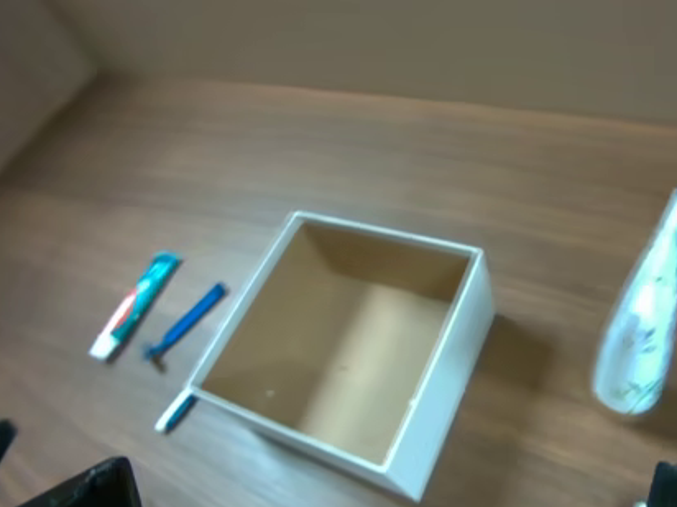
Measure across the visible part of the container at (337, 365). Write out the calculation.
Physical size ≈ 20.4 cm
Opposite edges: (245, 291), (465, 381)
Size in the image = √((465 − 245)² + (381 − 291)²) = 238 px
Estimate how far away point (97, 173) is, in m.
0.792
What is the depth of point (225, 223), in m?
0.663
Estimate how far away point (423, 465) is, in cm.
42.1
